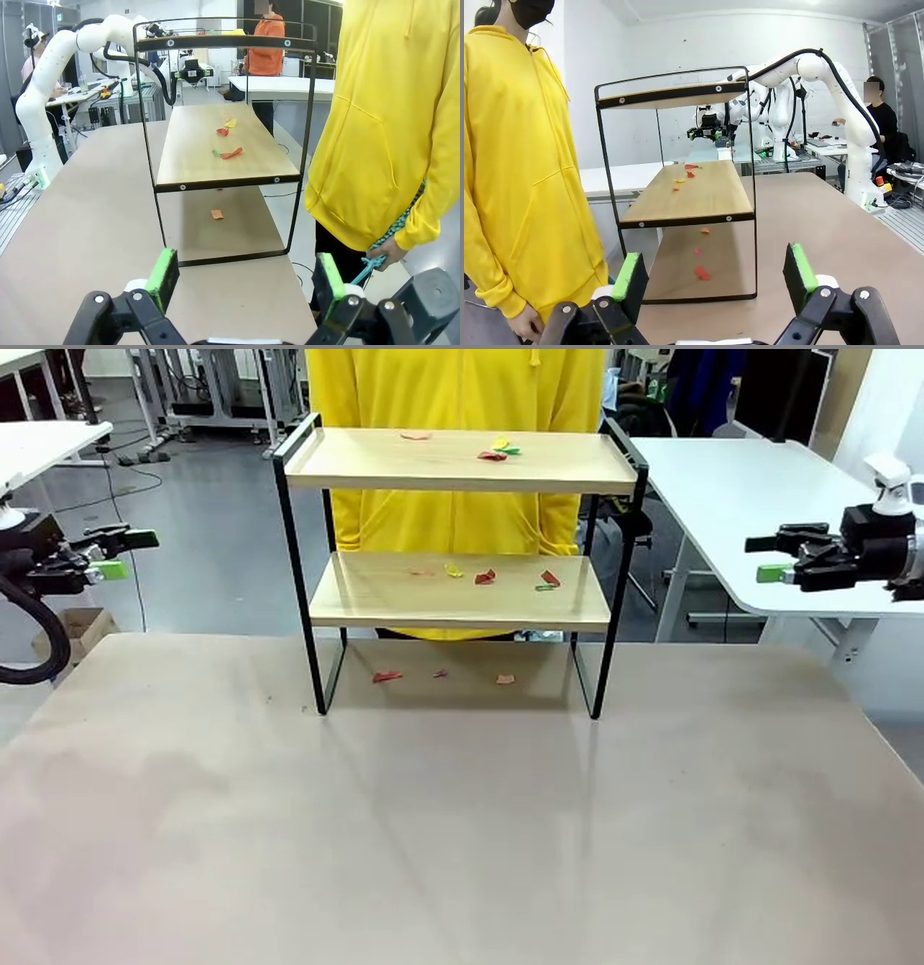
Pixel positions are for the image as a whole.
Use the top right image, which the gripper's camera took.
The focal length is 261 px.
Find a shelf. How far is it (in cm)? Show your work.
Location: (701, 197)
Edges: (637, 199), (744, 189)
Apparent size = √((744 - 637)² + (199 - 189)²) = 107 px
Real size ≈ 19.6 cm
Depth = focal length × real size / apparent size = 261 × 19.6 / 107 = 47.8 cm
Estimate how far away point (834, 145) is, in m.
2.34
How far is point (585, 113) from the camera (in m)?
2.13
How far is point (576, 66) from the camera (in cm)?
194.2
